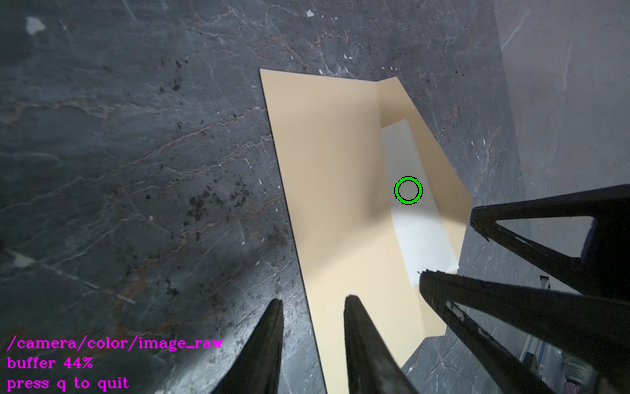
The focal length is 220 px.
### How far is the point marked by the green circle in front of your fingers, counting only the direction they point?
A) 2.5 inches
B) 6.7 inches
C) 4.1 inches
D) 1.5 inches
C

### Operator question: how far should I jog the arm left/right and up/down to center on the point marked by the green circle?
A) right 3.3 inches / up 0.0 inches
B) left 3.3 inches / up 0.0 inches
A

